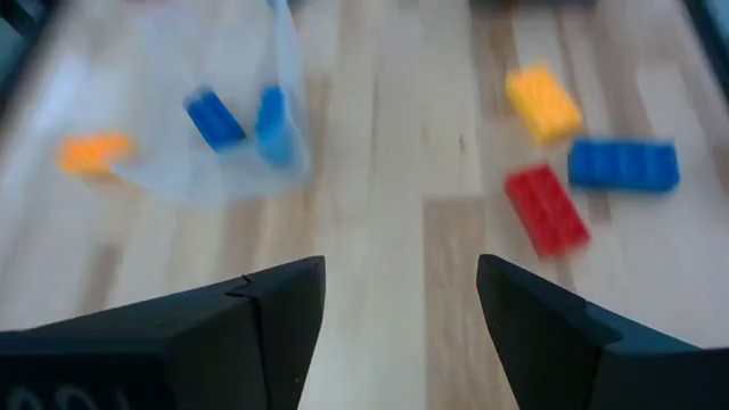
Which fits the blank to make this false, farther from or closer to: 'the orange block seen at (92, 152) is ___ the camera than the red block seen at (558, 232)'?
Closer to
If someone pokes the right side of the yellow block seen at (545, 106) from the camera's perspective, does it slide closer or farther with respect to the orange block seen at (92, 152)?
Closer
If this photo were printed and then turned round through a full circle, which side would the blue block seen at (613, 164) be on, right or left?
Right
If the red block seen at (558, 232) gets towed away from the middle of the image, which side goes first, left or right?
Right
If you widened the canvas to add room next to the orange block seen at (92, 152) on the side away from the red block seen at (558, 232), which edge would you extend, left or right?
Left
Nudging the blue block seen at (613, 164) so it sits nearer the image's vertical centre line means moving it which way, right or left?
Left
